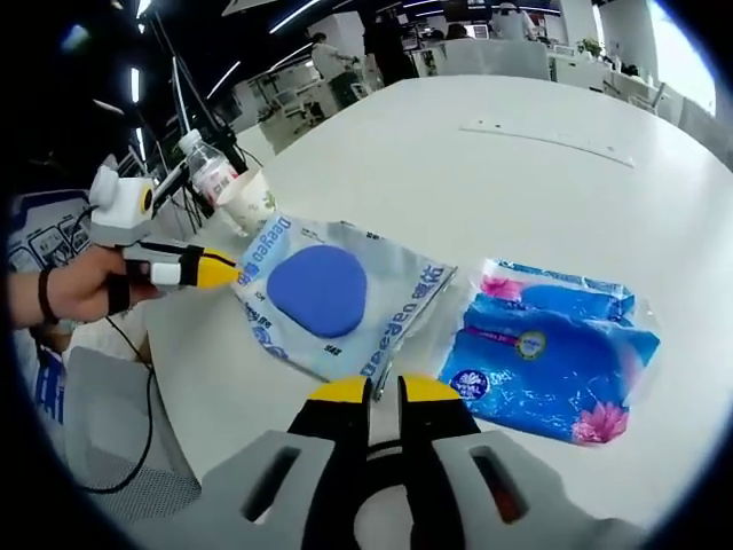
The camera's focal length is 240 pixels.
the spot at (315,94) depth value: 331.5 cm.
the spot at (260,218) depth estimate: 25.4 cm.
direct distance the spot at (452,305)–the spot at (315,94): 452.9 cm.
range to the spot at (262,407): 15.1 cm.
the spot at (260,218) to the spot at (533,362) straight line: 29.0 cm.
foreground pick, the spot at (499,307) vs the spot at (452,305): The spot at (499,307).
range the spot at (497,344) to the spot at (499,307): 2.7 cm.
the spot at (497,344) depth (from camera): 12.3 cm.
